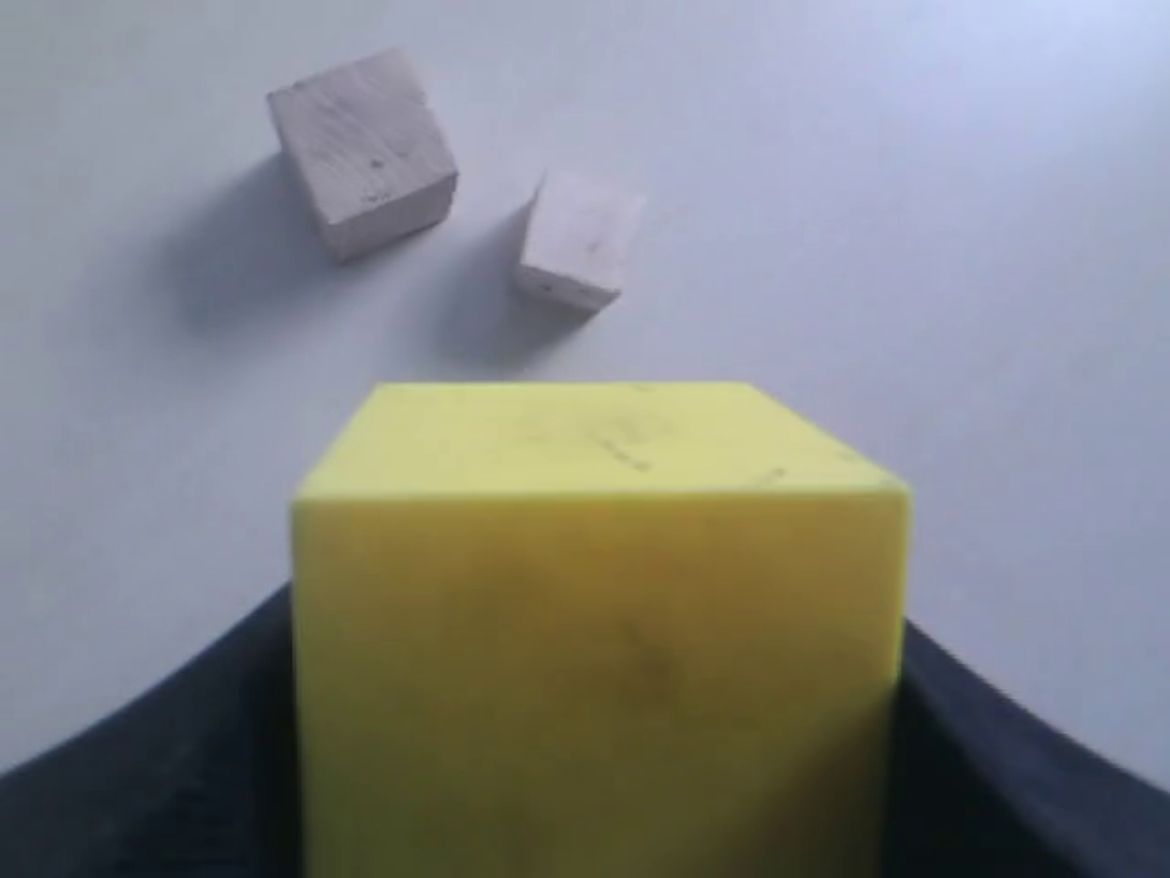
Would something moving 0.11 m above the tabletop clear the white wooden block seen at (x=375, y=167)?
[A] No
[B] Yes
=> B
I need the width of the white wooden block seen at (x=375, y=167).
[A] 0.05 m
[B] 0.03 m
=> A
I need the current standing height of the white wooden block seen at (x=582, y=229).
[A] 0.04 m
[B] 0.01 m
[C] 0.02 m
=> A
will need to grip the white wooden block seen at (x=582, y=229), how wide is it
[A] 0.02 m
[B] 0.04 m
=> B
